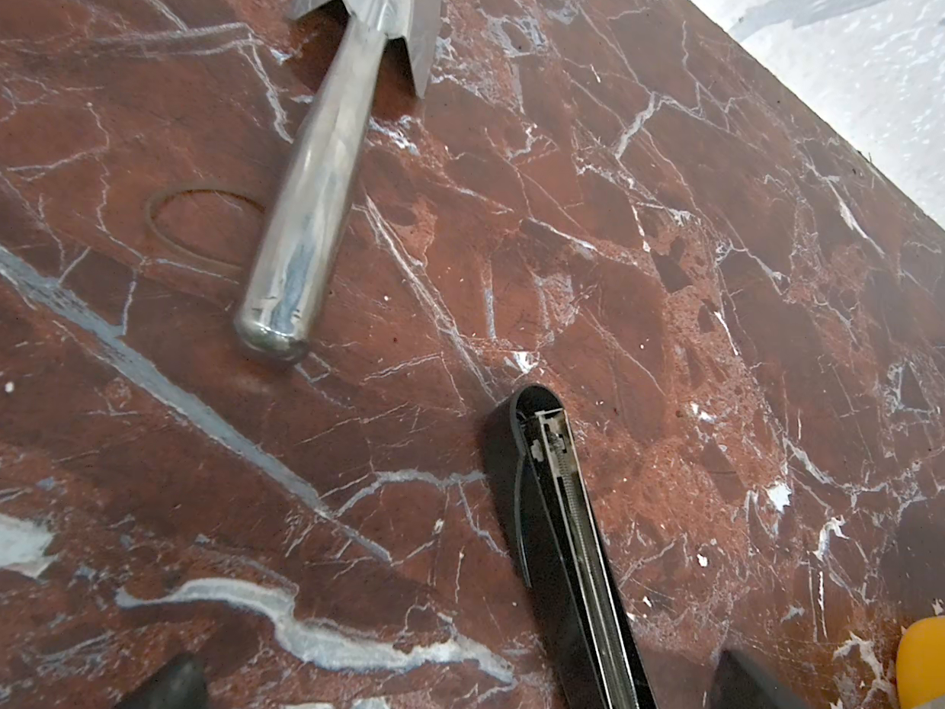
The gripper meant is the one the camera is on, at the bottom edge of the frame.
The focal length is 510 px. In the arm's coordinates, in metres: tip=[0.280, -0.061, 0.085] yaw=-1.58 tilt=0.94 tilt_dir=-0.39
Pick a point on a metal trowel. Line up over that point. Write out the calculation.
Metal trowel: at (332, 172)
Spot straight below the gripper: (336, 656)
Offset right in the picture ≈ -0.023 m
Offset up in the picture ≈ 0.139 m
Picture right, in the arm's axes = (cos(yaw), sin(yaw)) = (cos(-1.58), sin(-1.58)) = (-0.009, -1.000)
Picture up, in the arm's axes = (-sin(yaw), cos(yaw)) = (1.000, -0.009)
Move = offset right * picture right + offset up * picture up = -0.023 * (-0.009, -1.000) + 0.139 * (1.000, -0.009) = (0.139, 0.022) m
New position = tip + move = (0.280, -0.061) + (0.139, 0.022) = (0.419, -0.039) m
Distance to move = sqrt(0.139^2 + 0.022^2) = 0.141 m
Lined up already (within 0.02 m)? 0.141 >= 0.02, so no
